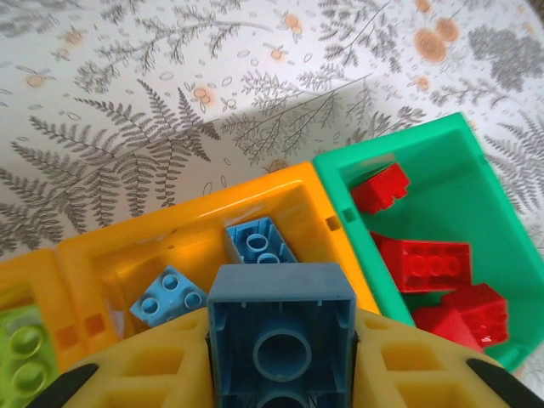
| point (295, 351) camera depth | 7.9 cm |
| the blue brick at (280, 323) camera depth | 7.5 cm |
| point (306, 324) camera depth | 7.8 cm |
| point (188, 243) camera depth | 20.3 cm |
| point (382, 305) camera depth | 16.1 cm |
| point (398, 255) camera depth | 20.6 cm |
